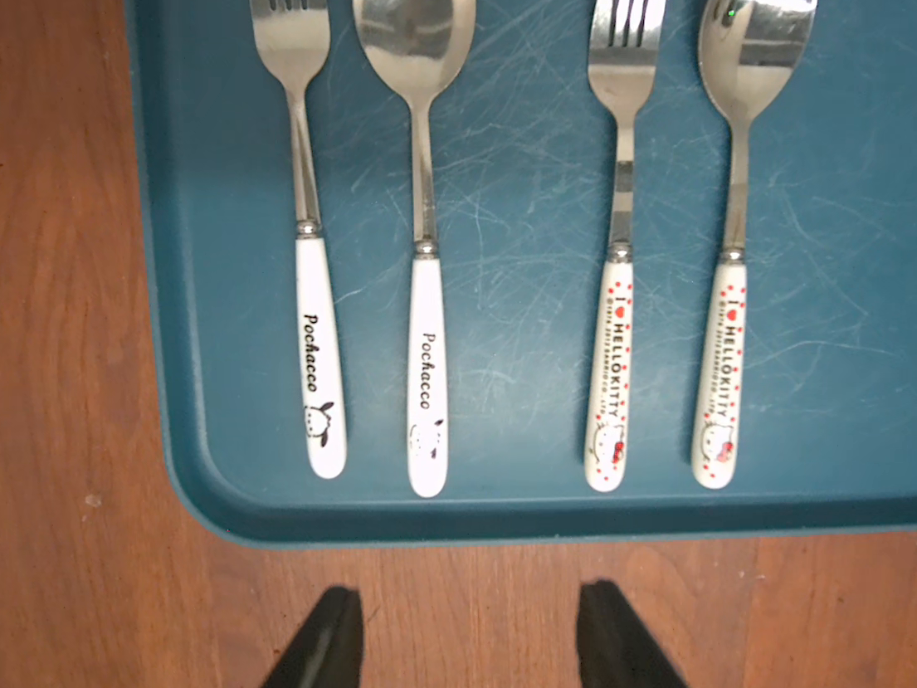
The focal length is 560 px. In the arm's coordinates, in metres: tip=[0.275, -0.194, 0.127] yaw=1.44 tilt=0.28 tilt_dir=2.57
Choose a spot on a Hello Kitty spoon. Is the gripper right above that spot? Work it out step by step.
Hello Kitty spoon: at (737, 118)
Where the gripper would land: (442, 368)
Error right in the picture ≈ 0.103 m
Error up in the picture ≈ 0.078 m
Picture right, in the arm's axes = (cos(yaw), sin(yaw)) = (cos(1.44), sin(1.44)) = (0.130, 0.991)
Picture up, in the arm's axes = (-sin(yaw), cos(yaw)) = (-0.991, 0.130)
Move = error right × picture right + error up × picture up = 0.103 × (0.130, 0.991) + 0.078 × (-0.991, 0.130) = (-0.064, 0.112) m
Target = tip + move = (0.275, -0.194) + (-0.064, 0.112) = (0.211, -0.082) m
Length of the move = √((-0.064)² + 0.112²) = 0.129 m
Lined up (within 0.02 m)? 0.129 ≥ 0.02, so no
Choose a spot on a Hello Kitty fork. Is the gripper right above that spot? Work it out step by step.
Hello Kitty fork: at (627, 118)
Where the gripper would land: (442, 368)
Error right in the picture ≈ 0.063 m
Error up in the picture ≈ 0.078 m
Picture right, in the arm's axes = (cos(yaw), sin(yaw)) = (cos(1.44), sin(1.44)) = (0.130, 0.991)
Picture up, in the arm's axes = (-sin(yaw), cos(yaw)) = (-0.991, 0.130)
Move = error right × picture right + error up × picture up = 0.063 × (0.130, 0.991) + 0.078 × (-0.991, 0.130) = (-0.069, 0.073) m
Target = tip + move = (0.275, -0.194) + (-0.069, 0.073) = (0.206, -0.121) m
Length of the move = √((-0.069)² + 0.073²) = 0.100 m
Lined up (within 0.02 m)? 0.100 ≥ 0.02, so no
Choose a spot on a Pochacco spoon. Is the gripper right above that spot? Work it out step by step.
Pochacco spoon: at (420, 118)
Where the gripper would land: (442, 368)
Error right in the picture ≈ -0.006 m
Error up in the picture ≈ 0.078 m
Picture right, in the arm's axes = (cos(yaw), sin(yaw)) = (cos(1.44), sin(1.44)) = (0.130, 0.991)
Picture up, in the arm's axes = (-sin(yaw), cos(yaw)) = (-0.991, 0.130)
Move = error right × picture right + error up × picture up = -0.006 × (0.130, 0.991) + 0.078 × (-0.991, 0.130) = (-0.078, 0.004) m
Target = tip + move = (0.275, -0.194) + (-0.078, 0.004) = (0.197, -0.190) m
Length of the move = √((-0.078)² + 0.004²) = 0.078 m
Lined up (within 0.02 m)? 0.078 ≥ 0.02, so no
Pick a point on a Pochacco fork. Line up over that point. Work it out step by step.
Pochacco fork: at (294, 118)
Where the gripper would land: (442, 368)
Error right in the picture ≈ -0.047 m
Error up in the picture ≈ 0.078 m
Picture right, in the arm's axes = (cos(yaw), sin(yaw)) = (cos(1.44), sin(1.44)) = (0.130, 0.991)
Picture up, in the arm's axes = (-sin(yaw), cos(yaw)) = (-0.991, 0.130)
Move = error right × picture right + error up × picture up = -0.047 × (0.130, 0.991) + 0.078 × (-0.991, 0.130) = (-0.083, -0.036) m
Target = tip + move = (0.275, -0.194) + (-0.083, -0.036) = (0.192, -0.230) m
Length of the move = √((-0.083)² + (-0.036)²) = 0.090 m
Lined up before the move (within 0.02 m)? 0.090 ≥ 0.02, so no
